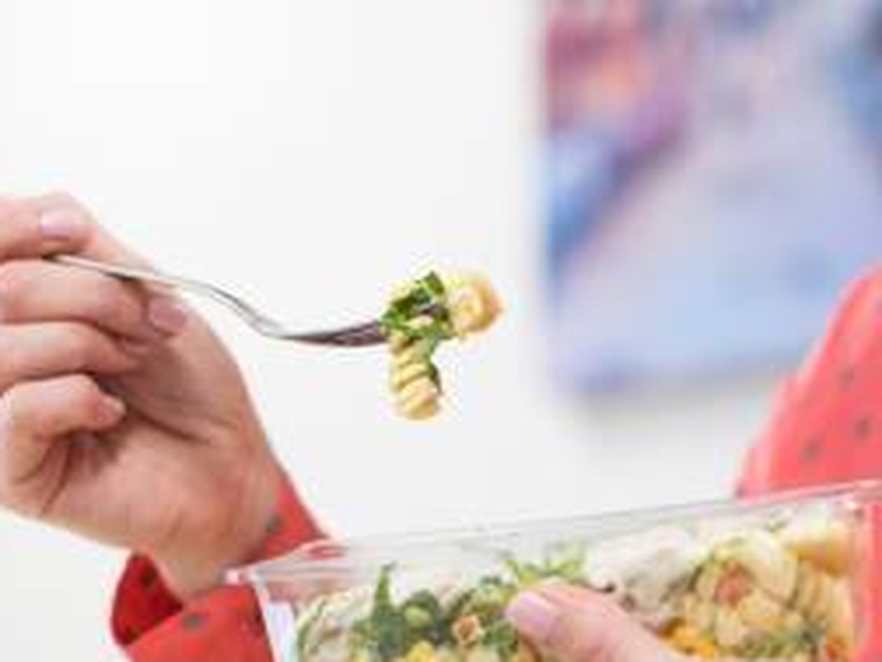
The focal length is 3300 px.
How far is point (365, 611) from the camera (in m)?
0.900
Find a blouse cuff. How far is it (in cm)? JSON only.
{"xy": [204, 628], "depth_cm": 102.0}
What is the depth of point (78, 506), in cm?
101.0
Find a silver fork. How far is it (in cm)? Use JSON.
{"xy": [208, 292], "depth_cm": 97.5}
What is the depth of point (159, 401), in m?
1.021
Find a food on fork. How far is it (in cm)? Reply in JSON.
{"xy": [428, 331], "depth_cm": 97.3}
